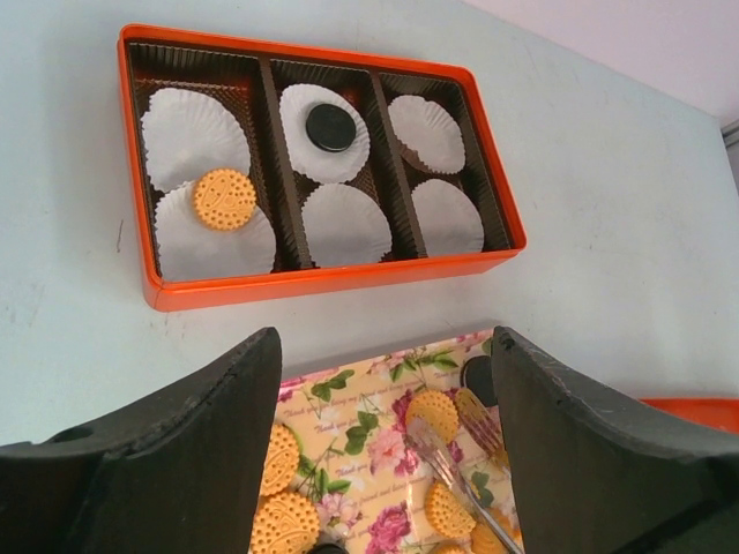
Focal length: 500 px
Operator: Give me the width of the golden cookie at column 223, row 189, please.
Robot: 0.046 m
Operator: Could you estimate how far the orange box at column 274, row 62 is from the camera?
Robot: 0.410 m
Operator: depth from camera for the golden cookie at column 223, row 189
Robot: 0.375 m
